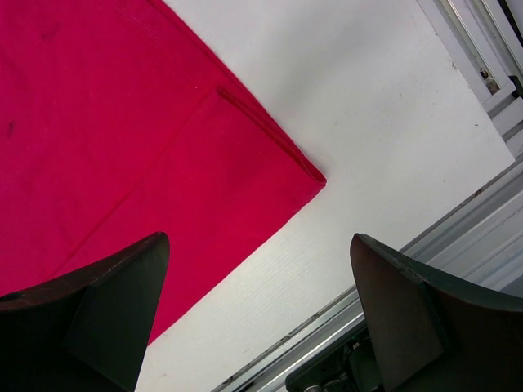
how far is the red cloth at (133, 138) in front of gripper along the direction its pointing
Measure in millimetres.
Still 119 mm.

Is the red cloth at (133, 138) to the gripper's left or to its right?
I'm going with left.

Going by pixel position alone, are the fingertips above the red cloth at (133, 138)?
No.

